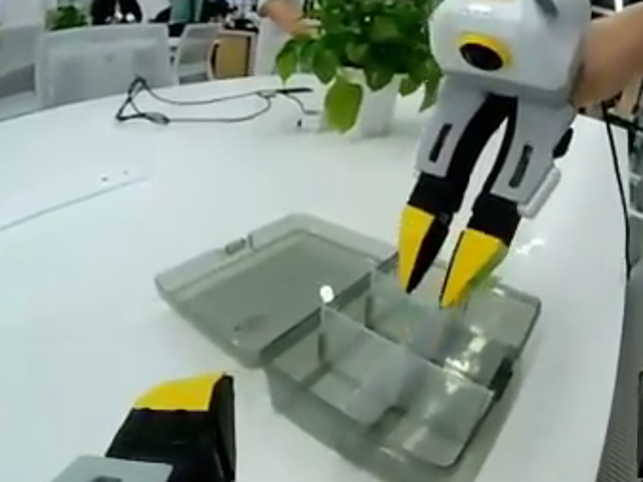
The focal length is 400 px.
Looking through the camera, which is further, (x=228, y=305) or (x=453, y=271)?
(x=228, y=305)

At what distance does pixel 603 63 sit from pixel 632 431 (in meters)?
0.256

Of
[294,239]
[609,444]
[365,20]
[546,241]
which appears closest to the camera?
[609,444]

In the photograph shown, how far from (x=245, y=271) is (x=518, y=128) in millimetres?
222

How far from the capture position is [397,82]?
72.6 cm

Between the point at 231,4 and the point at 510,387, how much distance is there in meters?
5.670

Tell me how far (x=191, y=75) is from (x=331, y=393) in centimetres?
299.1

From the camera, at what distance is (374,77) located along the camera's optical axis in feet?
2.172

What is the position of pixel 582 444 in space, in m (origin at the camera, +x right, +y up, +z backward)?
(0.153, -0.137, -0.191)

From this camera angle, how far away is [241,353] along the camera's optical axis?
227mm

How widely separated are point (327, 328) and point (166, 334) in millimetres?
123

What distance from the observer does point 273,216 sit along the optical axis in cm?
44.6

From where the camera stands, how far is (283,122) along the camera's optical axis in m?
0.790

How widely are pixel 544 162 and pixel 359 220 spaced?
10.90 inches

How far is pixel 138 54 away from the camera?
105.0 centimetres

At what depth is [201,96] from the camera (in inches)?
38.85

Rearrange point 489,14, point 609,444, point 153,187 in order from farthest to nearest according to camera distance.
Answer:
point 153,187 → point 609,444 → point 489,14

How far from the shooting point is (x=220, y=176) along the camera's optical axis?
53.1 centimetres

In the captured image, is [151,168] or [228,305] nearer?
[228,305]

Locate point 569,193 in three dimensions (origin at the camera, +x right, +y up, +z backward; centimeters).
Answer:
(40.7, 7.5, -57.1)

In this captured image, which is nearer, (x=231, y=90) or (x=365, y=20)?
(x=365, y=20)

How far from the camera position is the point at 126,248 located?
36.7 cm

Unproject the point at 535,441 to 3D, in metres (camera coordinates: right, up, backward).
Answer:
(0.122, -0.129, -0.201)
